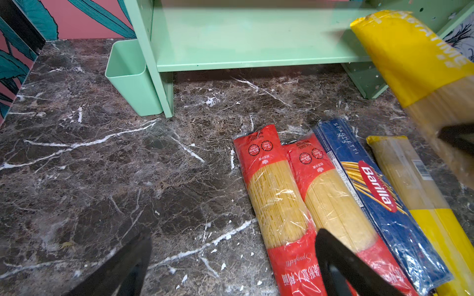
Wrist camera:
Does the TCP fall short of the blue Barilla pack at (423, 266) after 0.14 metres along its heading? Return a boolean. false
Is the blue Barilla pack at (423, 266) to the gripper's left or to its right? right
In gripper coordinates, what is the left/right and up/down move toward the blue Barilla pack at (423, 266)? right by 0.264 metres; down by 0.157 metres
